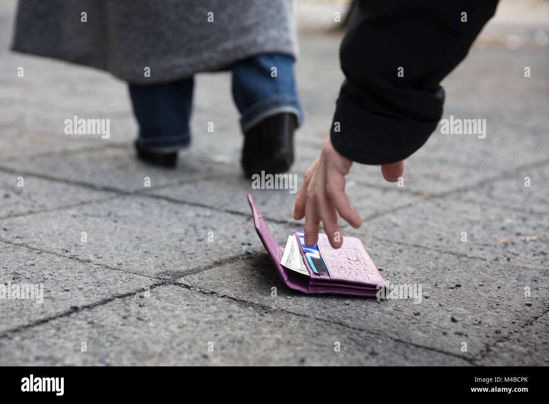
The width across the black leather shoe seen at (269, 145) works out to 0.1 metres.
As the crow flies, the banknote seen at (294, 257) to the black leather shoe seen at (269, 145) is 0.5 metres.
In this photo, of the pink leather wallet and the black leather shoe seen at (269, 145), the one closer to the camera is the pink leather wallet.
